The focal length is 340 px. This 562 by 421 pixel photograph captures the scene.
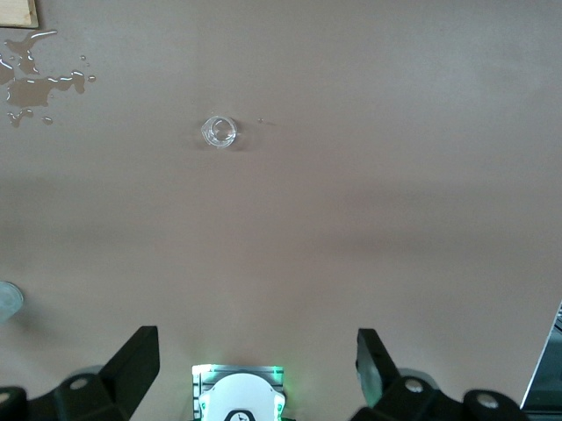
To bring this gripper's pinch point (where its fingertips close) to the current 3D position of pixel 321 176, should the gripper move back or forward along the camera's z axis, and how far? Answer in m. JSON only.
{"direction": "forward", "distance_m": 0.445}

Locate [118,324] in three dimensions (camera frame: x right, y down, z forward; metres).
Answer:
(-0.337, 0.231, 0.689)

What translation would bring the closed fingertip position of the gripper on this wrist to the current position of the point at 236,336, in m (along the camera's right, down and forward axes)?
(-0.086, 0.200, 0.546)

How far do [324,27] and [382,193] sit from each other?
29.6 cm

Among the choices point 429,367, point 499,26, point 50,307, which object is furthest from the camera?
point 429,367

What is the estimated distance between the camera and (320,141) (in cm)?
58.9

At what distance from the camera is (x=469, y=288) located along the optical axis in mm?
696

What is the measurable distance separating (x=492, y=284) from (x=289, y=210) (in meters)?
0.452

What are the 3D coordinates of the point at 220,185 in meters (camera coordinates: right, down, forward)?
(-0.111, -0.048, 0.606)

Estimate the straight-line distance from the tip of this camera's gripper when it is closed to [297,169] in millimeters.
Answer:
461

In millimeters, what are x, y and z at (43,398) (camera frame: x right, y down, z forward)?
(-74, 58, 104)

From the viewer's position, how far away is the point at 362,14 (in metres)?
0.528

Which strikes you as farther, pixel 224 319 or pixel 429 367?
pixel 429 367

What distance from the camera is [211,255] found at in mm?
648

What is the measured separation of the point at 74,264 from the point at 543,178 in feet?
2.944

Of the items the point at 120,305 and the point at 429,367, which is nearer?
the point at 120,305

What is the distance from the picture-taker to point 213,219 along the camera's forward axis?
2.053 ft

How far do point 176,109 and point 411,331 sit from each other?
64.4cm

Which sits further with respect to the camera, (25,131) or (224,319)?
(224,319)

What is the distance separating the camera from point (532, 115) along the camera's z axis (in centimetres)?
58.9

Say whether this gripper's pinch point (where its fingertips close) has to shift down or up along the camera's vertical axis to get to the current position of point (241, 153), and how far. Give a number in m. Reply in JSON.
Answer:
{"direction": "up", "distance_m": 0.162}

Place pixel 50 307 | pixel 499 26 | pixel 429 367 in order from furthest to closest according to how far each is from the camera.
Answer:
pixel 429 367 → pixel 50 307 → pixel 499 26

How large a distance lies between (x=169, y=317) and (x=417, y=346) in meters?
0.533

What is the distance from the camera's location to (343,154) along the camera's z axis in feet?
1.960

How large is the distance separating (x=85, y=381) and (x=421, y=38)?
0.620m

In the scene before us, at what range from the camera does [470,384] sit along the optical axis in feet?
2.552

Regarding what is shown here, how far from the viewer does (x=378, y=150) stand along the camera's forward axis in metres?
0.598
